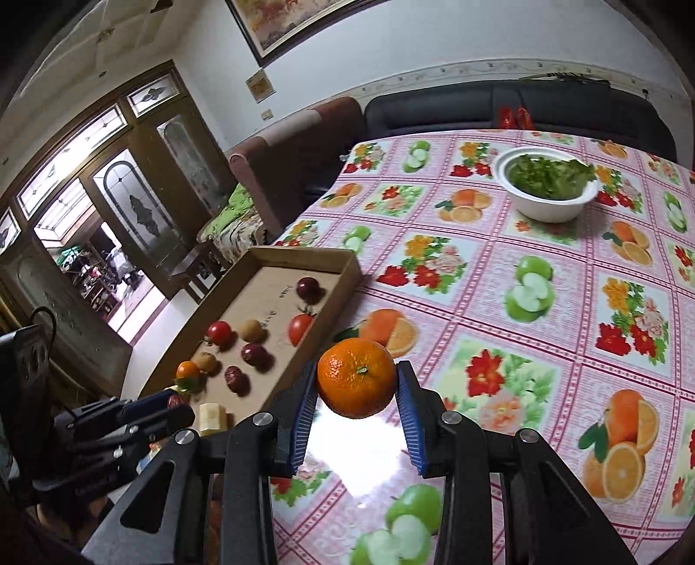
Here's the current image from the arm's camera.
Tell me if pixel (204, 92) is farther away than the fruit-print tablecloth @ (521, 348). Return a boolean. True
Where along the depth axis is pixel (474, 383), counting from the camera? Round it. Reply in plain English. The depth is 19 centimeters.
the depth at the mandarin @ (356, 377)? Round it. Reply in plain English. Somewhere near 10 centimeters.
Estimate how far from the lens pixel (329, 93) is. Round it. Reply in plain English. 158 centimeters or so.
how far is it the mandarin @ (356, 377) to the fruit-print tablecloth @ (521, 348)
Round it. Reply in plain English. Approximately 16 centimeters.
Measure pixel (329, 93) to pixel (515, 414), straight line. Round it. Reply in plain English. Looks like 219 centimeters.
